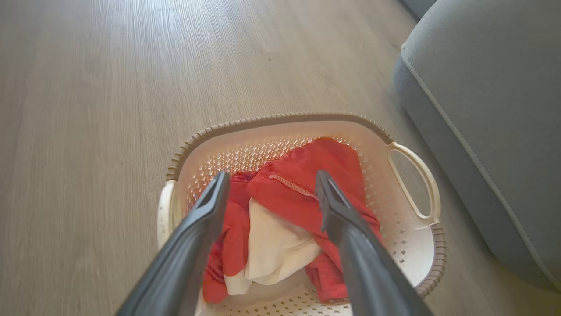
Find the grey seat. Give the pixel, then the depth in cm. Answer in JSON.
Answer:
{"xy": [491, 109], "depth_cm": 34.6}

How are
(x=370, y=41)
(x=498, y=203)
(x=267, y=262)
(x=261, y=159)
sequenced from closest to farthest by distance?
(x=267, y=262)
(x=261, y=159)
(x=498, y=203)
(x=370, y=41)

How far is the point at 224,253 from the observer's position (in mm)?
234

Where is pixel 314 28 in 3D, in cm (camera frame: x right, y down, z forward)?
(11.0, -38.1, 66.0)

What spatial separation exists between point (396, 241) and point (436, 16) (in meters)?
0.43

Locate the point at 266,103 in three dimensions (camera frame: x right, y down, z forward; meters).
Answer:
(-0.026, -0.105, 0.473)

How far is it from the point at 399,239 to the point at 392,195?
59 mm

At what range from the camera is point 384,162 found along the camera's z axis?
12.08 inches

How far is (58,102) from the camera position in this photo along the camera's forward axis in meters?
0.36

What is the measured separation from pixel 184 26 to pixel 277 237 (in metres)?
0.54

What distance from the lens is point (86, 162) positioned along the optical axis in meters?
0.33

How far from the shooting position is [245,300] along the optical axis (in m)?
0.27

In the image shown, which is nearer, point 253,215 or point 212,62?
point 253,215

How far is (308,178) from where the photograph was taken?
299 millimetres

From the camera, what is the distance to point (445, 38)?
0.39 metres

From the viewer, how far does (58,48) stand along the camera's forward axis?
410 mm

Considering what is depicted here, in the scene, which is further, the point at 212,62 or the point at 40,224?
the point at 212,62

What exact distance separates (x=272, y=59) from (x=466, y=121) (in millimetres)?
437
